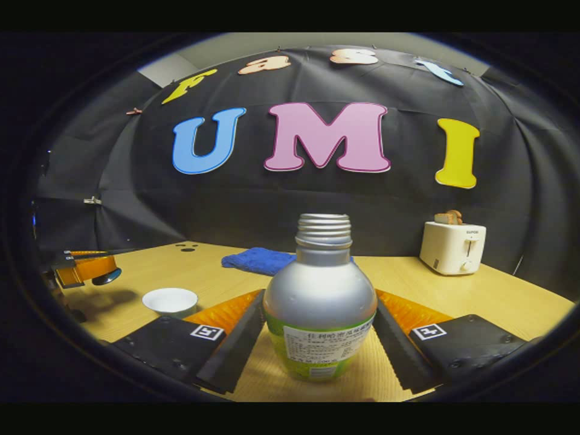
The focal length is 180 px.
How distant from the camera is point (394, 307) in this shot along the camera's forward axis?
9.3cm

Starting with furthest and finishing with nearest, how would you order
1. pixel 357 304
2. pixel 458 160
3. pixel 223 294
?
pixel 458 160
pixel 223 294
pixel 357 304

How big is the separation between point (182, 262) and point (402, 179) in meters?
0.709

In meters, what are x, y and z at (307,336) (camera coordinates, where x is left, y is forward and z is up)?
(-0.007, 0.076, -0.070)

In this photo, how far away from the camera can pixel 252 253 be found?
501 millimetres

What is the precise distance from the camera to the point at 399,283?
332 millimetres

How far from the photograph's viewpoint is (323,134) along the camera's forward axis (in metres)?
0.469

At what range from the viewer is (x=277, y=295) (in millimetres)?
92

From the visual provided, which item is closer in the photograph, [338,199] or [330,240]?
[330,240]

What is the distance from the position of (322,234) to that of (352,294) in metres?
0.040

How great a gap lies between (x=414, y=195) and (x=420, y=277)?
11.30 inches

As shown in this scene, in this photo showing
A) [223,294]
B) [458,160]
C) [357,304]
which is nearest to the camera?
[357,304]

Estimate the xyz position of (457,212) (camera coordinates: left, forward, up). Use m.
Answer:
(-0.522, 0.389, 0.035)

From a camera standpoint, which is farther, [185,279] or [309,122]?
[309,122]

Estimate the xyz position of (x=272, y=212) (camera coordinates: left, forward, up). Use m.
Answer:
(0.054, 0.567, 0.016)

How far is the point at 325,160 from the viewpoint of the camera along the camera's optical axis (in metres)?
0.490

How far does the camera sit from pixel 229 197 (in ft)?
1.877

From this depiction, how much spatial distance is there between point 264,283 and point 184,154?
0.538m

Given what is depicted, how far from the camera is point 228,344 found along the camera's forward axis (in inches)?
2.40

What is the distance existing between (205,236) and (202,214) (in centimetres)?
9.9

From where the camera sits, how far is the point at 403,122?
0.406 m

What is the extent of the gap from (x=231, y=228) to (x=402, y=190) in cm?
57.3

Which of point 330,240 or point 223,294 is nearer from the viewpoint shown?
point 330,240
